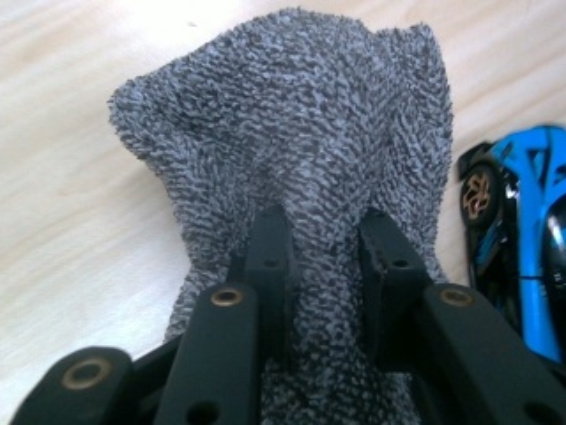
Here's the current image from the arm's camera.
the point at (x=4, y=362) further than 50 millimetres from cam
Write 1 for yes and 0 for no. Answer: 1
What distance is the grey cloth at (x=298, y=133) from the camera at, in mm? Roughly is fine. Just the number. Answer: 90
What's the depth to the point at (x=225, y=312), in mm? Roughly is fine. Just the number. Answer: 64
Tell me the distance between the point at (x=225, y=312) and the grey cloth at (x=298, y=133). Use mm. Roughly is fine. Just the number. Answer: 46
Compared with the point at (x=234, y=317), is the point at (x=66, y=186) closer to the camera? Write 1 for yes and 0 for no. Answer: 0
what depth is the point at (x=338, y=200) at
Use mm. Roughly is fine. Just the number. Answer: 88
